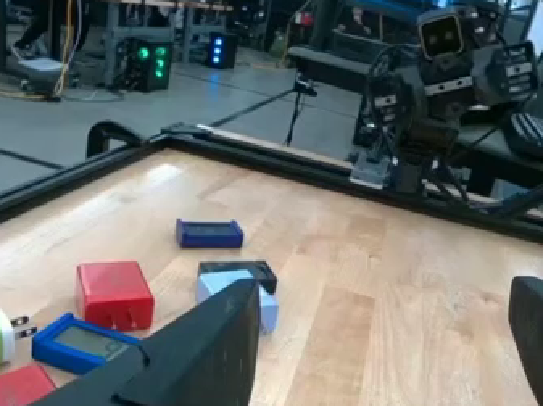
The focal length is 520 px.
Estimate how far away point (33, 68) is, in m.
3.670
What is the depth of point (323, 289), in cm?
49.0
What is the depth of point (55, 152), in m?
2.857
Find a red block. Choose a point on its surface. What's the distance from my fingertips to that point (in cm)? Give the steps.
Where the fingertips would meet: at (383, 295), depth ≈ 11.0 cm
Red block: at (113, 294), depth ≈ 36.6 cm
Forward = object depth - fingertip depth = 36.6 - 11.0 = 25.6 cm
Right of the fingertips ≈ -16.5 cm
Down from the fingertips ≈ 4.4 cm
Straight-line distance = √(forward² + right² + down²) = √(25.6² + (-16.5)² + 4.4²) = 30.8 cm
